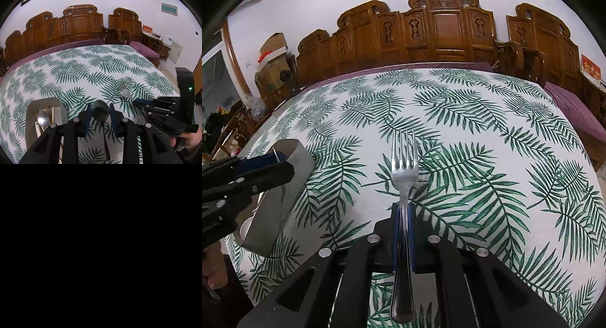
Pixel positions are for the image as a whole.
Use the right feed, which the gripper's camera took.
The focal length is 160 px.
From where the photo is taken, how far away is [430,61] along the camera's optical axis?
36.59 inches

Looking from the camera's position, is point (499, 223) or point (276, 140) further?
point (276, 140)

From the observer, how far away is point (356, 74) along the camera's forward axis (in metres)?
1.054

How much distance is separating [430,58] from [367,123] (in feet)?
3.252

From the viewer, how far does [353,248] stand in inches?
2.72

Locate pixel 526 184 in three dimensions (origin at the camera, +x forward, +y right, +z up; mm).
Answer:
(152, 157, -18)

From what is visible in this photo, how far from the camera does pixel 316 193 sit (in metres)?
0.205

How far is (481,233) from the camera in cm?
13.4

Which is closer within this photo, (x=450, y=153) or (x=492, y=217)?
(x=492, y=217)

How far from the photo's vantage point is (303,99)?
60.2 cm

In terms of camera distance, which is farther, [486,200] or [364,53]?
[364,53]

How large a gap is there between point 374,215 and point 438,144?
0.433 ft

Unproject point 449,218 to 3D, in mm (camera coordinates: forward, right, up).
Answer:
(152, 48, -50)

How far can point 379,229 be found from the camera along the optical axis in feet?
0.294

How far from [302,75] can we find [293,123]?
1614mm

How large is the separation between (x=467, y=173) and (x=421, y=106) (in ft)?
0.603

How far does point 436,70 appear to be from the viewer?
0.448m
